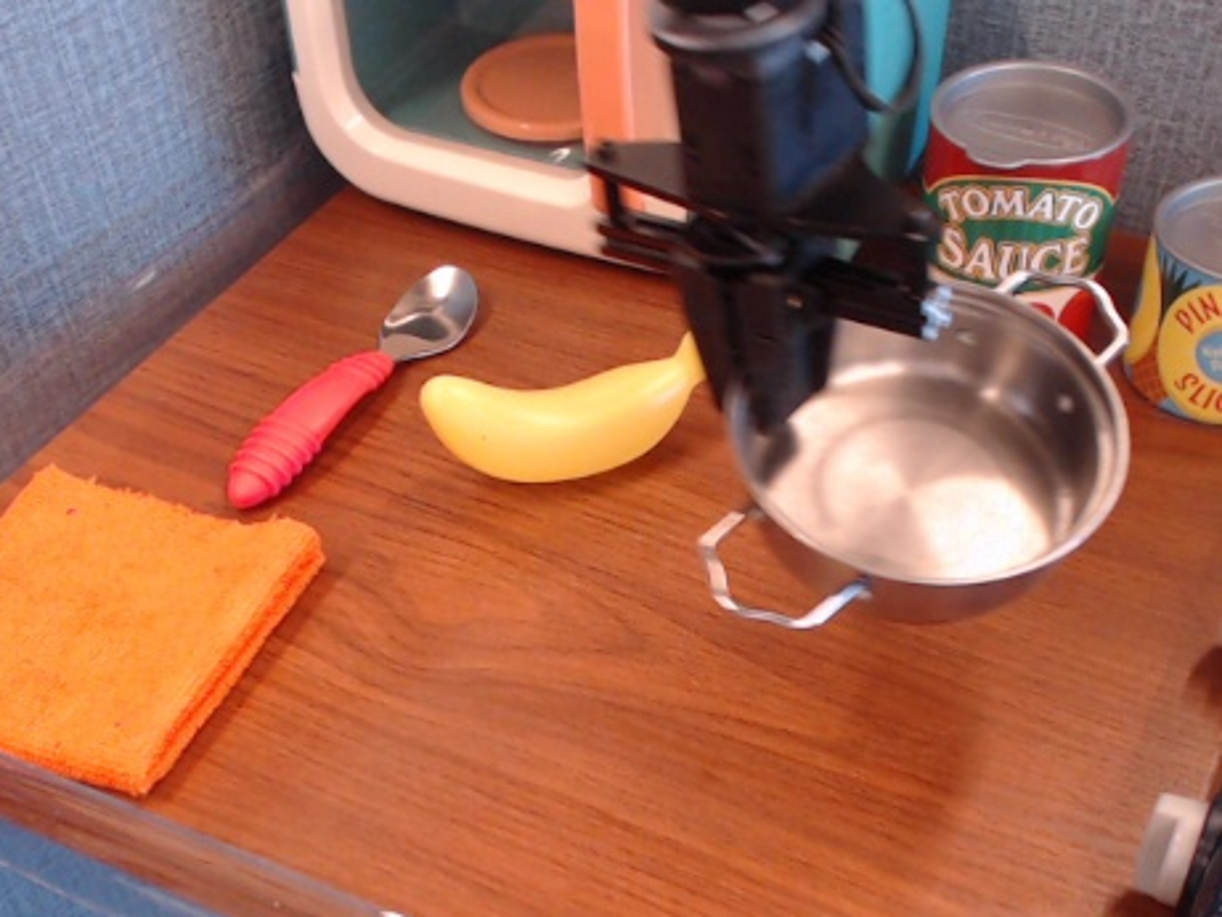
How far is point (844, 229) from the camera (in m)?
0.375
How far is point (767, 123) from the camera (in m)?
0.368
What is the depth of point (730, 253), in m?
0.408
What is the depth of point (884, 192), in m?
0.383
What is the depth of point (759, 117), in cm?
36.7
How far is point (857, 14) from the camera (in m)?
0.381
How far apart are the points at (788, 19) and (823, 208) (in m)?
0.045
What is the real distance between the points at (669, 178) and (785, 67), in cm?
4.9
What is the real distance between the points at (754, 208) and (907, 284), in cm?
4.1
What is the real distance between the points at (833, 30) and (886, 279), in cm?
5.8
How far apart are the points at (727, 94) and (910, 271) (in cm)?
5.9
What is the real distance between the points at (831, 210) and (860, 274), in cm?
1.9
